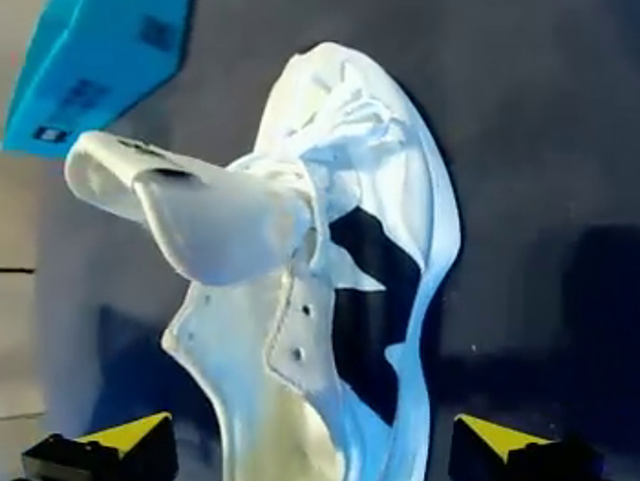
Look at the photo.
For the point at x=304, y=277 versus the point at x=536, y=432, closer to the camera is the point at x=304, y=277.
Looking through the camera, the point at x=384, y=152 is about 17.8 centimeters away.
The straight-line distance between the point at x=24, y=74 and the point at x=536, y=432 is 84.4 centimeters.
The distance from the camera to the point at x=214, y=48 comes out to 35.4 centimeters.
